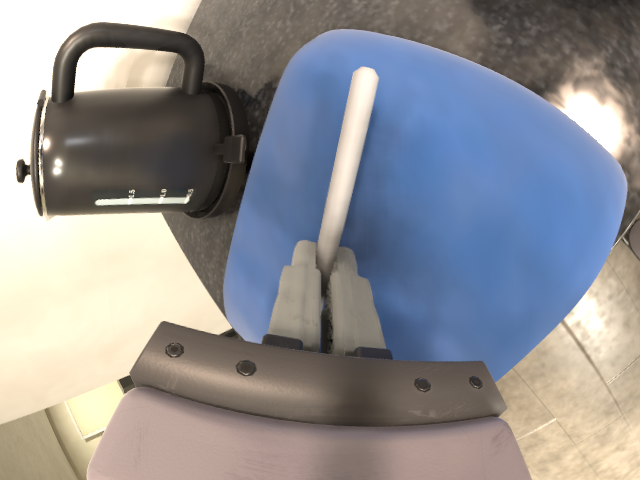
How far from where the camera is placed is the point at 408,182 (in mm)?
123

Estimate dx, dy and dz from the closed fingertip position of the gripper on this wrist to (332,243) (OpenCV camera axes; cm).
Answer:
(0.5, -1.3, -2.3)

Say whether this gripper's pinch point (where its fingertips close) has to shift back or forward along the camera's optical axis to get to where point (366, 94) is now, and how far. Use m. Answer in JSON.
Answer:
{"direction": "back", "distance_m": 0.055}

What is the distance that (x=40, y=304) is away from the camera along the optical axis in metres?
0.440

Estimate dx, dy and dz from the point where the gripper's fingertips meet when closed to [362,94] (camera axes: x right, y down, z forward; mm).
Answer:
(16, -73, -55)

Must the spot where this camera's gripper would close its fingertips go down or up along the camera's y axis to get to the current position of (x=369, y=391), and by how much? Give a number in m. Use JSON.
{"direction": "down", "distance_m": 0.020}

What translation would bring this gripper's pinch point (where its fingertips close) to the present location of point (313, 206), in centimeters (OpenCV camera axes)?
(-0.5, -3.5, 1.7)

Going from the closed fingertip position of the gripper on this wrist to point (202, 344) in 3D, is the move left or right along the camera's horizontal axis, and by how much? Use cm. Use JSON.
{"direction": "left", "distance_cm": 2.9}

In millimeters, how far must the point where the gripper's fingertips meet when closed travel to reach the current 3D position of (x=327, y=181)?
48

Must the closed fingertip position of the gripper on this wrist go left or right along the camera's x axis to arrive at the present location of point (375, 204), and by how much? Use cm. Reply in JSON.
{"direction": "right", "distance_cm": 2.8}

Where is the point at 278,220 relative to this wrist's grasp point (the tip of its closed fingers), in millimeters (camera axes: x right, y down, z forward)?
(-31, -28, 42)

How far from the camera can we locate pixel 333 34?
14.8 cm

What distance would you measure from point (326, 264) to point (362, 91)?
82mm

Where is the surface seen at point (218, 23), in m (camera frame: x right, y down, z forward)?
(-0.143, -0.305, 0.281)

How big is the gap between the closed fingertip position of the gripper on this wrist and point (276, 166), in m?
0.076

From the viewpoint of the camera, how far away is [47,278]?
42.9cm

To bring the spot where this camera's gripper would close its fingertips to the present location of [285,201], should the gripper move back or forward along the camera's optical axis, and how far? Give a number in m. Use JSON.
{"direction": "forward", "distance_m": 0.032}

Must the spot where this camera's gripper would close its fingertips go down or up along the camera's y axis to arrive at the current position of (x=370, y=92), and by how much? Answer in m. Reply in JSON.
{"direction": "up", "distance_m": 0.074}
